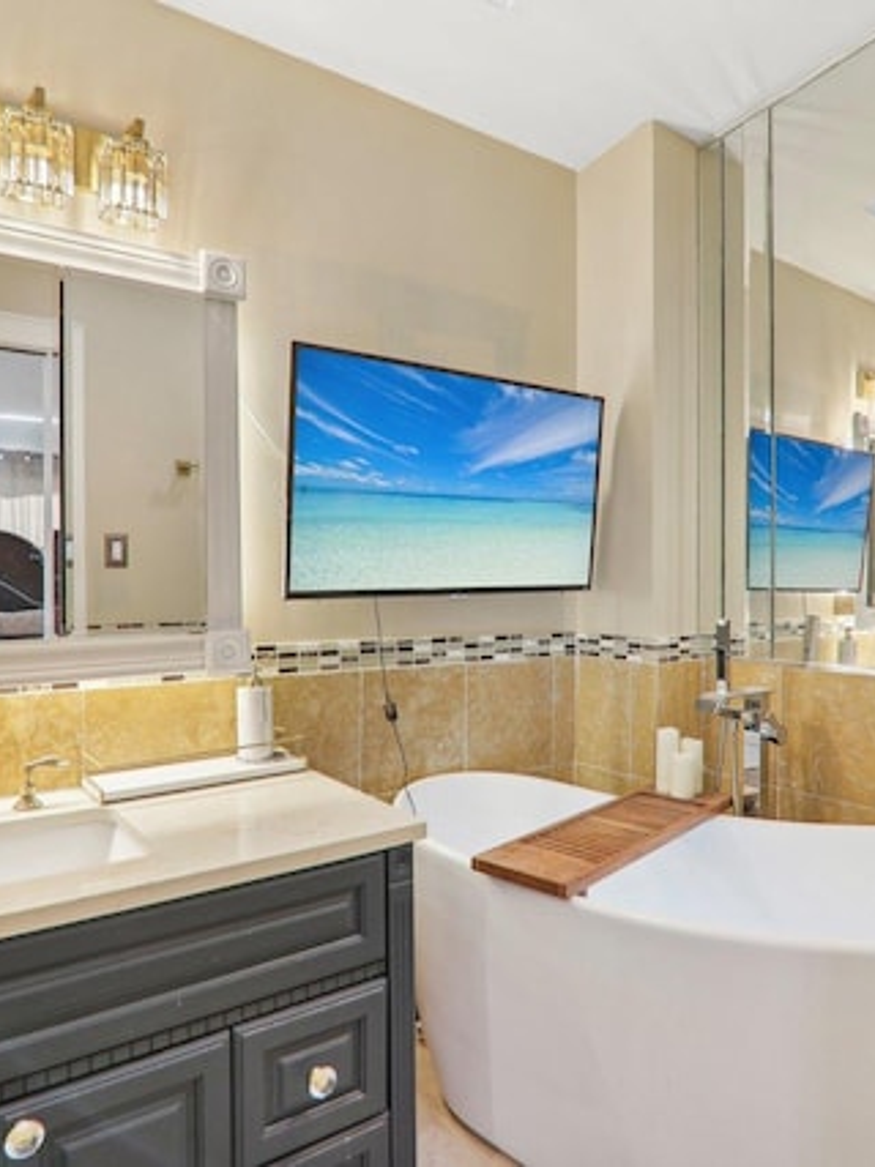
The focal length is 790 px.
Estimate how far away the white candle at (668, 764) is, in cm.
233.6
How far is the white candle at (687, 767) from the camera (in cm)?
230.1
